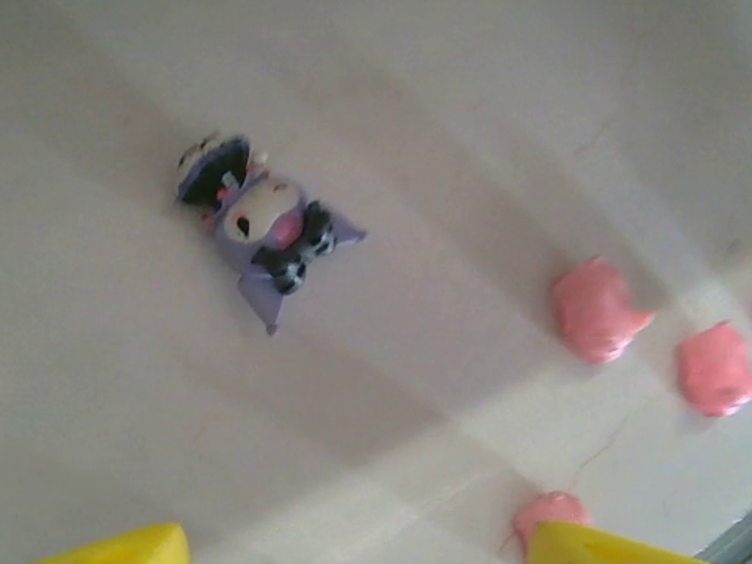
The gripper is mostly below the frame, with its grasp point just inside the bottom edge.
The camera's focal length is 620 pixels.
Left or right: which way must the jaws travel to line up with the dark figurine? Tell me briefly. Left for the dark figurine.
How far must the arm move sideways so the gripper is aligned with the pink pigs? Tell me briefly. For the pink pigs: 4.3 in to the right.
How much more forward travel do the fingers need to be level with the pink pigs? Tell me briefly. 7.1 in ahead.
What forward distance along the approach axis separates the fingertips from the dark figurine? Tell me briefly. 5.0 in along the approach axis.
